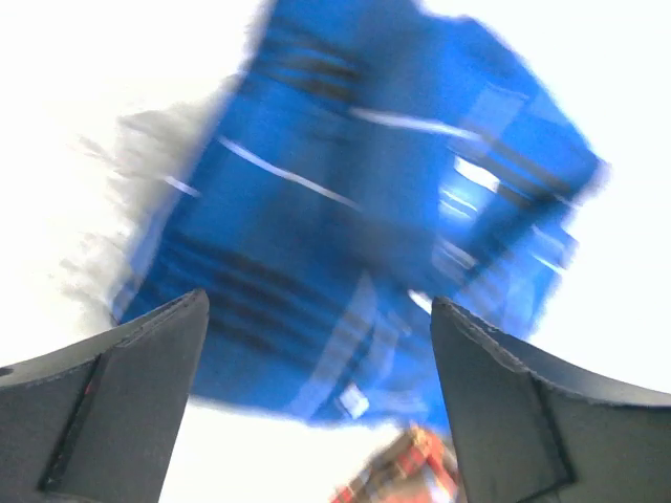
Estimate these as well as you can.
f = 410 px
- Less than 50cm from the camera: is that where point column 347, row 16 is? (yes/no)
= yes
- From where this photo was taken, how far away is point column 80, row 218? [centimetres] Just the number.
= 17.2
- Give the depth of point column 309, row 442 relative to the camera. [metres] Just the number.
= 0.291
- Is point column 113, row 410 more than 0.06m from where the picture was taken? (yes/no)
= yes
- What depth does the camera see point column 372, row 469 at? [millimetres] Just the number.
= 324
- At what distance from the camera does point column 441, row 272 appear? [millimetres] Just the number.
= 226
